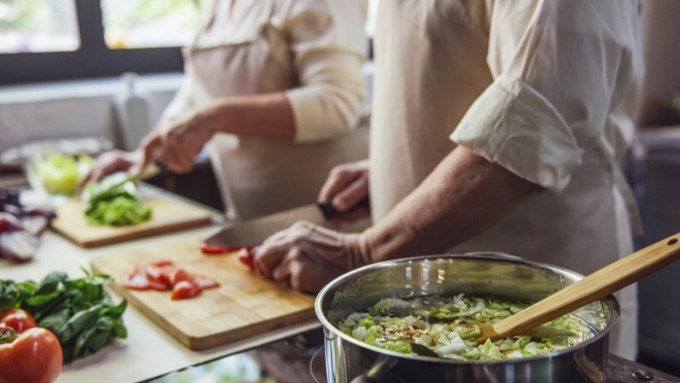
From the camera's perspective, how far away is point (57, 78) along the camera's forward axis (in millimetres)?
2940

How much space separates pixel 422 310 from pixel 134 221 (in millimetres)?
1137

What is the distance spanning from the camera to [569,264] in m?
1.17

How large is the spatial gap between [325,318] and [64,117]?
2.29 metres

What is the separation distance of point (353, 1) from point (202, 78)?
1.62ft

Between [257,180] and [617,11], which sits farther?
[257,180]

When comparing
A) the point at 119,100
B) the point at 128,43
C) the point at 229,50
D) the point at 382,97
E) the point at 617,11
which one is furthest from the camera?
the point at 128,43

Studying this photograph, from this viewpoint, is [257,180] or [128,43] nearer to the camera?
[257,180]

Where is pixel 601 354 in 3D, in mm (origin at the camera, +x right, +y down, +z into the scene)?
(220, 137, 576)

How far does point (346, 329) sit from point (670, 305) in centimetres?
250

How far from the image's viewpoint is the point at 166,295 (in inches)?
46.8

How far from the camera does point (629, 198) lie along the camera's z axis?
132cm

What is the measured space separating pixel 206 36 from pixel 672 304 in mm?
2132

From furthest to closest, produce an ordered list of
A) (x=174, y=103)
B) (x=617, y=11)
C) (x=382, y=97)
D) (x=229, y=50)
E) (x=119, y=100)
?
(x=119, y=100), (x=174, y=103), (x=229, y=50), (x=382, y=97), (x=617, y=11)

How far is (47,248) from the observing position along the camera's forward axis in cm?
162

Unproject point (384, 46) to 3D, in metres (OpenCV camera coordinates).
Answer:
(0.08, -0.26, 1.20)

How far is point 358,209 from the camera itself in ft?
4.68

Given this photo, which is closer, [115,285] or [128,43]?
[115,285]

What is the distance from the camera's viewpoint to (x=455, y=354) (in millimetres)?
632

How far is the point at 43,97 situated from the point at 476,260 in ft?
7.37

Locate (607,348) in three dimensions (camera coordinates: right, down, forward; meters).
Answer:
(0.23, 0.14, 0.60)

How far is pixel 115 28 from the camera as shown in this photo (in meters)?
3.11

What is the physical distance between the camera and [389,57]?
1179 mm
